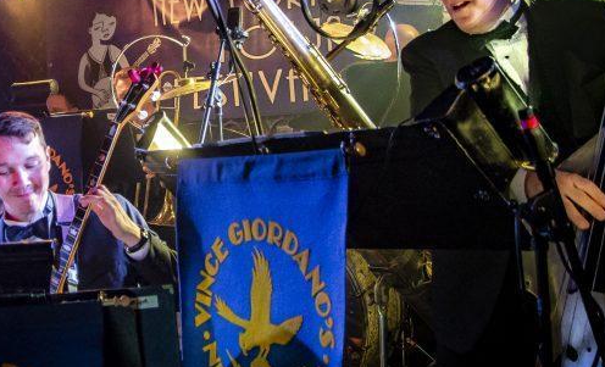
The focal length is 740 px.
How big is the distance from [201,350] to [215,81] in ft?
2.75

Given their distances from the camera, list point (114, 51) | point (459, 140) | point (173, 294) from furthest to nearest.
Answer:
point (114, 51) → point (173, 294) → point (459, 140)

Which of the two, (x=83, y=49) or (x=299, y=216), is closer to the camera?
(x=299, y=216)

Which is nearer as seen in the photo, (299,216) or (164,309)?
(299,216)

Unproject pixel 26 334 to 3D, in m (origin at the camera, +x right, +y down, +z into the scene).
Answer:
(-0.92, 0.51, 2.43)

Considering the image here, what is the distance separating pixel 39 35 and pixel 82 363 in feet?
21.2

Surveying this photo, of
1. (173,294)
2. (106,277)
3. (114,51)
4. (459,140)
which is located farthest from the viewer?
(114,51)

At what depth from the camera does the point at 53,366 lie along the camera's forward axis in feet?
8.00

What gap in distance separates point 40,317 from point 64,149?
3.82 m

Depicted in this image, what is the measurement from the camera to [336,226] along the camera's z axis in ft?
6.81

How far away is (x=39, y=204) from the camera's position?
396 centimetres

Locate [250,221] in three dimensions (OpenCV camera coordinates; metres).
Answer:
(-0.15, 0.11, 2.17)

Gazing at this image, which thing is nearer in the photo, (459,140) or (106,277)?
(459,140)

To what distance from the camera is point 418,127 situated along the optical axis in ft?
6.49

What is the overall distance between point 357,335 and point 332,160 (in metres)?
3.27

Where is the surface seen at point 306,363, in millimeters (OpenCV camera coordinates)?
(4, 483, 2090)

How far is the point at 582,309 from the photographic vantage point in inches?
85.8

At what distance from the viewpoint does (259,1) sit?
2.72 m

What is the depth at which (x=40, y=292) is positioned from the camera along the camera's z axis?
2476 mm

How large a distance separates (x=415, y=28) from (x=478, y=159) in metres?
4.15

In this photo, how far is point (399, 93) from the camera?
5610mm

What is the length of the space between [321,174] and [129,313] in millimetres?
895

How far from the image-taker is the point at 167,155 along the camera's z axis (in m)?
2.28
